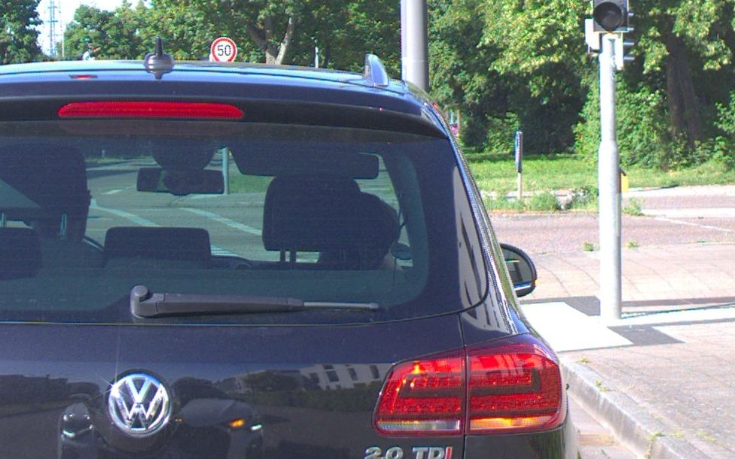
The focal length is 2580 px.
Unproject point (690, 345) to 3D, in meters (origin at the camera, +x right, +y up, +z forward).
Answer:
(2.17, -0.77, 17.42)

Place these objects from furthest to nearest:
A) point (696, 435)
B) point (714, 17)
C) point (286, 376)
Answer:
point (714, 17) → point (696, 435) → point (286, 376)

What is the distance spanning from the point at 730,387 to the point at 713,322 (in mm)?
5111

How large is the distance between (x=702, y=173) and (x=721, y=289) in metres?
27.9

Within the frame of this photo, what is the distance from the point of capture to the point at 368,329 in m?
4.74

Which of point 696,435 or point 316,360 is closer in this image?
point 316,360

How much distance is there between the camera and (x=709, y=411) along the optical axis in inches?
519

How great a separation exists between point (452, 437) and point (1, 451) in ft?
2.70

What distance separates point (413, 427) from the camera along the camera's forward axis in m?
4.73

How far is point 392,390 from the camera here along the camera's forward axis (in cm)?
478

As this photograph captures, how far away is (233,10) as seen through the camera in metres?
72.3

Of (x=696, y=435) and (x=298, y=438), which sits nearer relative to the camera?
(x=298, y=438)

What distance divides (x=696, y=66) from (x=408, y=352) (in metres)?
47.5

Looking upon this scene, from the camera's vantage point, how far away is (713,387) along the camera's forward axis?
1419cm

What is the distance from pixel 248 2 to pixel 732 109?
15.9 m

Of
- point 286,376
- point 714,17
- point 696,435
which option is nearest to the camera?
point 286,376

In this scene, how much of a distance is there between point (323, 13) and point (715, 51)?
56.5 feet

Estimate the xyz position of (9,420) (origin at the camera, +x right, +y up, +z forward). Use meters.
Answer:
(-0.64, -0.34, 4.64)

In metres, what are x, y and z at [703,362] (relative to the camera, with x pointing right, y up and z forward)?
(2.03, -0.79, 15.64)

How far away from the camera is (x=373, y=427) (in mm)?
4743

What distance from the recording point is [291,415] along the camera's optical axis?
186 inches

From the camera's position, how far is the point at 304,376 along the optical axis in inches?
182

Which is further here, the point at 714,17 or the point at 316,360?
the point at 714,17
